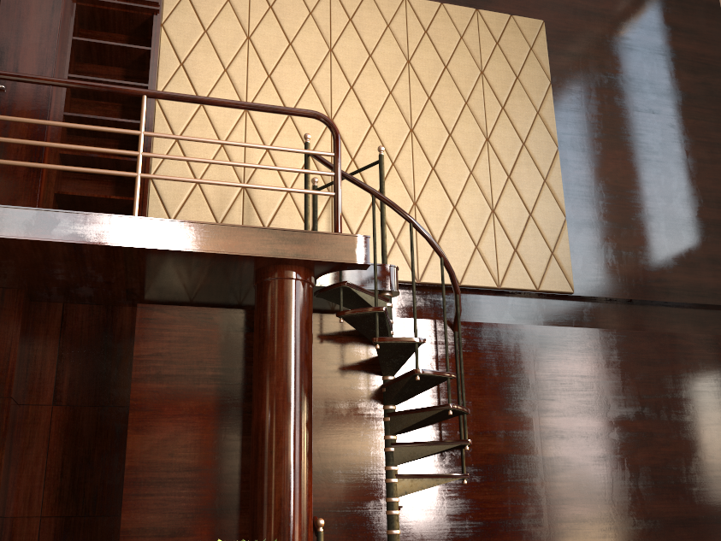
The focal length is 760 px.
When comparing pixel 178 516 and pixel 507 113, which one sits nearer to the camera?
pixel 178 516

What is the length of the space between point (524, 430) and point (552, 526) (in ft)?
1.82

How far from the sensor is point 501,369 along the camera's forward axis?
4.53m

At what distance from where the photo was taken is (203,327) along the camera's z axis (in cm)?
414

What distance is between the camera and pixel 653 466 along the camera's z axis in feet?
15.1

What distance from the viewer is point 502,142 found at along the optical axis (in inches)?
227

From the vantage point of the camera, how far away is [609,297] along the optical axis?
5.61m

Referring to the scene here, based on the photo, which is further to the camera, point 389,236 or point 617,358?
point 389,236

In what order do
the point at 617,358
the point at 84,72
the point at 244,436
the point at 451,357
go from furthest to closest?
the point at 84,72 → the point at 617,358 → the point at 451,357 → the point at 244,436

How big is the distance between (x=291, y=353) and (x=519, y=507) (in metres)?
1.63

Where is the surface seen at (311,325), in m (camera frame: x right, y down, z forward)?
(-0.26, 0.29, 3.99)

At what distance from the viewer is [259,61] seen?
17.8 feet

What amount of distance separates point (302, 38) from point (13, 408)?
3199 mm

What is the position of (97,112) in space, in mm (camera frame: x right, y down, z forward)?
(-1726, -1036, 5008)

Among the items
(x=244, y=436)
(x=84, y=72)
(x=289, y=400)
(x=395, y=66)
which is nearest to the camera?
(x=289, y=400)

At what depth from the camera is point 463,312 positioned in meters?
5.33

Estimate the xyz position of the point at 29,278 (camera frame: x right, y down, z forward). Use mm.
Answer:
(-1777, 42, 4092)

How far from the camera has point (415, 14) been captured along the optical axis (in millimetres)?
5943

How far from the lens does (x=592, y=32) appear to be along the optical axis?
21.0ft

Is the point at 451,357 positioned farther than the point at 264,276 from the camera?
Yes

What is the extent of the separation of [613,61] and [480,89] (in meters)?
1.35

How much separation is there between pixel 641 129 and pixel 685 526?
3207 millimetres

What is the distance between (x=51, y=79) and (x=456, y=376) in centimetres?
272
